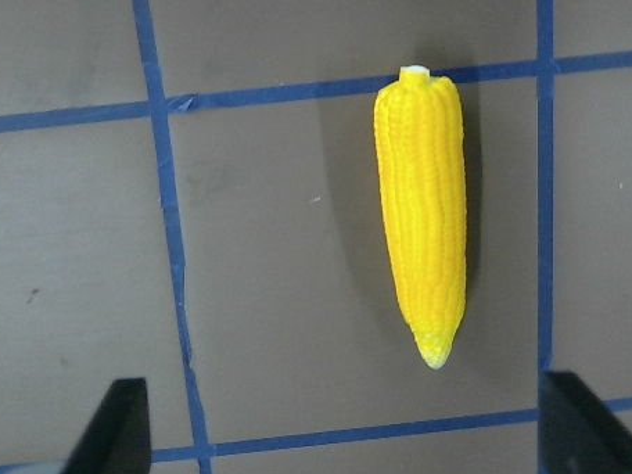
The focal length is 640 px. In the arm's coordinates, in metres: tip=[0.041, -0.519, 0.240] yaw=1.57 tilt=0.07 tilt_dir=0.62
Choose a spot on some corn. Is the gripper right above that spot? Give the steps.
Corn: pixel (417, 114)
Where the gripper would land: (298, 185)
Gap right in the image ≈ 0.064 m
Gap up in the image ≈ 0.048 m
Image right, in the arm's axes = (cos(yaw), sin(yaw)) = (cos(1.57), sin(1.57)) = (0.001, 1.000)
Image up, in the arm's axes = (-sin(yaw), cos(yaw)) = (-1.000, 0.001)
Move = gap right × image right + gap up × image up = 0.064 × (0.001, 1.000) + 0.048 × (-1.000, 0.001) = (-0.048, 0.064) m
Goal = tip + move = (0.041, -0.519) + (-0.048, 0.064) = (-0.007, -0.455) m
Distance to move = √((-0.048)² + 0.064²) = 0.080 m
Lined up (within 0.02 m)? 0.080 ≥ 0.02, so no
